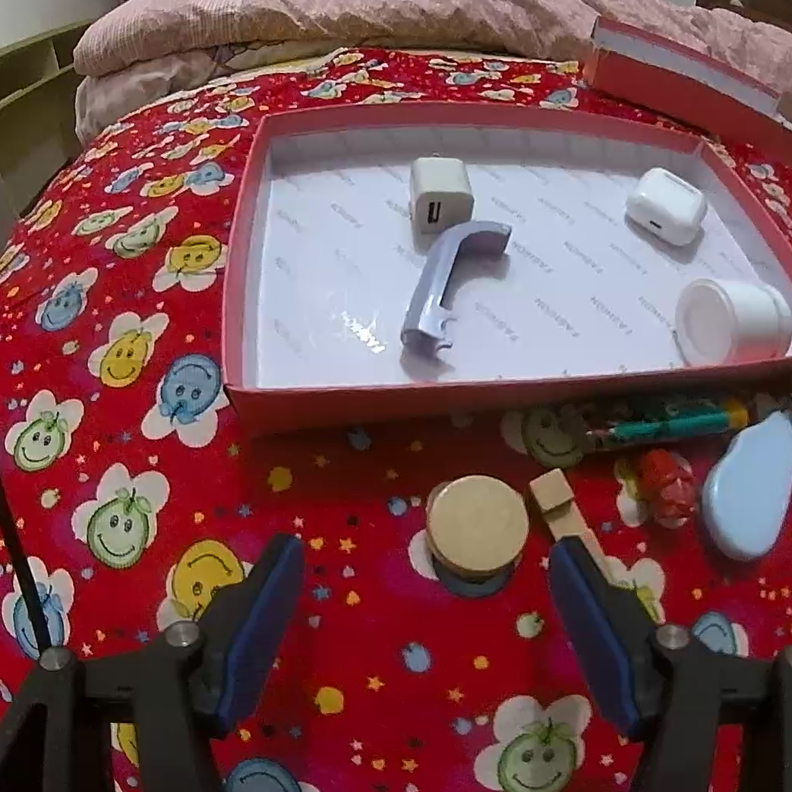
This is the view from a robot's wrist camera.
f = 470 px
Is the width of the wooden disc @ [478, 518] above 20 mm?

Yes

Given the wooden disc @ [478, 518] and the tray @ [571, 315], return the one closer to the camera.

The wooden disc

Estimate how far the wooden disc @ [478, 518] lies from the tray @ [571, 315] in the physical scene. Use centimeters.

About 9.8 cm

